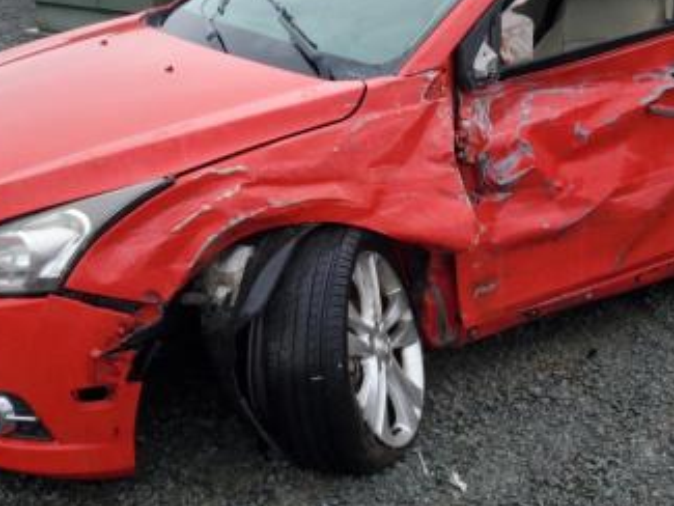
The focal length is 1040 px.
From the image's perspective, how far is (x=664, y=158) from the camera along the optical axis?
339cm

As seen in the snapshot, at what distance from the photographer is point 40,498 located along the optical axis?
275 centimetres

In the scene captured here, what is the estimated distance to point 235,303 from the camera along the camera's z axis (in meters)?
2.56

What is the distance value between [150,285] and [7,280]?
0.32m

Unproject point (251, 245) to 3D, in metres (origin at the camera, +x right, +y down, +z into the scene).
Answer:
(-0.21, -0.02, 2.61)

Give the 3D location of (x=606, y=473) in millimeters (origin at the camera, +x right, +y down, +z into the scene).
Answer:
(740, 604, 2891)

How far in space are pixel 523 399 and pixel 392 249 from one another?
72 centimetres

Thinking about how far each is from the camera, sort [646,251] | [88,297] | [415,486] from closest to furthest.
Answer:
[88,297], [415,486], [646,251]

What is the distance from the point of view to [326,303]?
8.50ft

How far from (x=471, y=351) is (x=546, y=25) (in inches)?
44.2

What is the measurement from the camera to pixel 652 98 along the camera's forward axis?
332 centimetres

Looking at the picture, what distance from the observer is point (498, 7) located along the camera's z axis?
2.98m

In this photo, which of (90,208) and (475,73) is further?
(475,73)

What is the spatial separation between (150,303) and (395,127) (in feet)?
2.69

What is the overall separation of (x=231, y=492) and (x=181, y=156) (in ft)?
2.99

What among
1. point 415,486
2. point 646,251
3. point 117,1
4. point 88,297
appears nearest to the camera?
point 88,297

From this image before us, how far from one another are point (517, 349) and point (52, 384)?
174 centimetres

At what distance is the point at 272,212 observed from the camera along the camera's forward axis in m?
2.55

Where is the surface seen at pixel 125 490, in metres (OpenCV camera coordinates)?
(-0.55, 0.62, 2.79)

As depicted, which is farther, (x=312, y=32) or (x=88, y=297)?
(x=312, y=32)

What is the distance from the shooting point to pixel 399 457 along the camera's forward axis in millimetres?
2901

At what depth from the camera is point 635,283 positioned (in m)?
3.54
